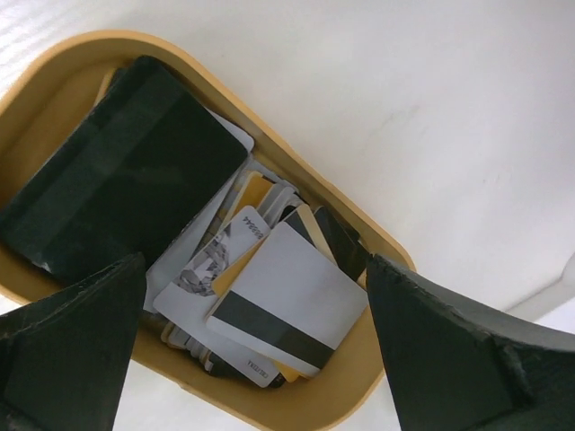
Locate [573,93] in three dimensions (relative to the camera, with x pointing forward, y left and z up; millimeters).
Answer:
(262, -183, 78)

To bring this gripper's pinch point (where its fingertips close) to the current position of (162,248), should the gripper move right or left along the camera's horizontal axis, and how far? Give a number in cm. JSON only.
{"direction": "left", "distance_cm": 3.7}

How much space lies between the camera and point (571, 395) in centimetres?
5.7

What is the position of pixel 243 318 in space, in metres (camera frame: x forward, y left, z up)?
(0.171, 0.020, -0.046)

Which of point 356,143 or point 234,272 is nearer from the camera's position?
point 234,272

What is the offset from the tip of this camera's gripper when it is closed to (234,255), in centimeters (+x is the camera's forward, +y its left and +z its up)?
(1.7, 1.0, 0.0)

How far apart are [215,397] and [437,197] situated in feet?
0.54

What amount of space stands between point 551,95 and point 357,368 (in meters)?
0.21

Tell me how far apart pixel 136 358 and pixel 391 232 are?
0.497 feet

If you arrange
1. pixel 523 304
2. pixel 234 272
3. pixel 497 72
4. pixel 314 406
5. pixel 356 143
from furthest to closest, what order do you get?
1. pixel 523 304
2. pixel 497 72
3. pixel 356 143
4. pixel 314 406
5. pixel 234 272

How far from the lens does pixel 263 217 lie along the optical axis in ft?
0.55

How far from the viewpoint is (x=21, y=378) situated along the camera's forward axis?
0.222 ft

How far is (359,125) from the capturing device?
208 mm

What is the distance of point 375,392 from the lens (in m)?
0.24

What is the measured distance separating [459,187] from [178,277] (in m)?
0.17

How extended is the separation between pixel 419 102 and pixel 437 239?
0.267 ft

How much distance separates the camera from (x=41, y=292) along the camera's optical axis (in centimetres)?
13.2

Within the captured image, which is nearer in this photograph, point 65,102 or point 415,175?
point 65,102

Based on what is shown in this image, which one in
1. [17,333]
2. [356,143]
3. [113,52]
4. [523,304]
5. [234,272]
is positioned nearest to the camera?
[17,333]

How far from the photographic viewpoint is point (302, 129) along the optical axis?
19.7 cm

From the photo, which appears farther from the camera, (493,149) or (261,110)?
(493,149)

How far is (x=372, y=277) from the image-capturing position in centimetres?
14.3

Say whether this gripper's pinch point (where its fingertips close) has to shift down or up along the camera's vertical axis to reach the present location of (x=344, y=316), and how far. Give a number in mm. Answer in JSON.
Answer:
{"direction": "down", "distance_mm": 33}

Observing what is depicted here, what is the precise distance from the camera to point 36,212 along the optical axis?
0.439 feet

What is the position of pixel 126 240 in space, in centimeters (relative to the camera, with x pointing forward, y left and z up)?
(14.5, 6.2, -0.9)

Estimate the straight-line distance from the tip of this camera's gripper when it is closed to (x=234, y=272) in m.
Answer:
0.02

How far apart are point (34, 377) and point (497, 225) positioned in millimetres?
262
